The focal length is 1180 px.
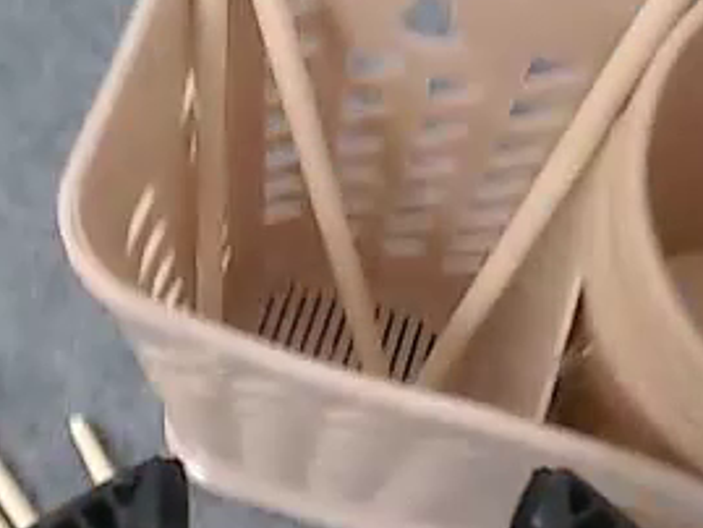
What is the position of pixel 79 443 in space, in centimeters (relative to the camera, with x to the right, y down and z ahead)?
(-7.0, 4.6, 30.1)

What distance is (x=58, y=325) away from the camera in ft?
1.03

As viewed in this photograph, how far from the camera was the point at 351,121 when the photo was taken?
0.787 ft

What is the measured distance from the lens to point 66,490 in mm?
298

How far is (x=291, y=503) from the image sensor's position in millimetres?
294

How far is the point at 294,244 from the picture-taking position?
11.26 inches

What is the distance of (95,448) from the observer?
0.30 meters

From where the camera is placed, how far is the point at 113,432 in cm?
30.4

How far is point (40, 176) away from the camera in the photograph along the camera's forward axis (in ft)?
1.08

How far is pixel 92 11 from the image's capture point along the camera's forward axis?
1.143 feet
